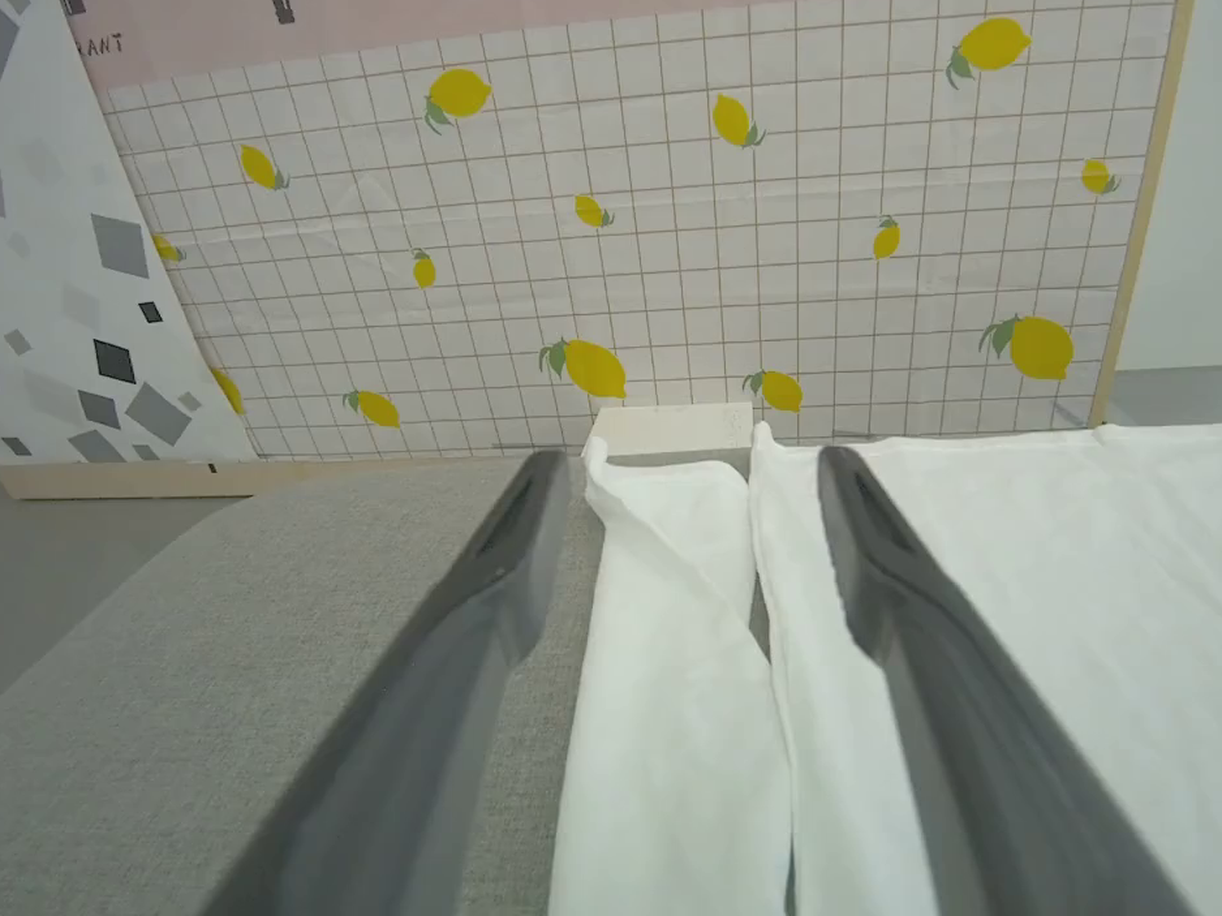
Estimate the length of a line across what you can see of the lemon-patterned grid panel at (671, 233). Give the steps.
Actual size ≈ 124.3 cm
Edge pixels: (175, 270), (1141, 198)
Apparent size = √((1141 - 175)² + (270 - 198)²) = 969 px
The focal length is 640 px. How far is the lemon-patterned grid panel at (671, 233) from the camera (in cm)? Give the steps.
Depth = focal length · actual size / apparent size = 640 · 124.3 / 969 = 82.1 cm
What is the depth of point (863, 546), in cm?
8.8
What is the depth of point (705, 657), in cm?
22.5
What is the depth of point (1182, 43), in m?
0.65
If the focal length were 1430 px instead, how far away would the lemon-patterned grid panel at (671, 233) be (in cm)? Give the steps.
Depth = focal length · actual size / apparent size = 1430 · 124.3 / 969 = 183.4 cm
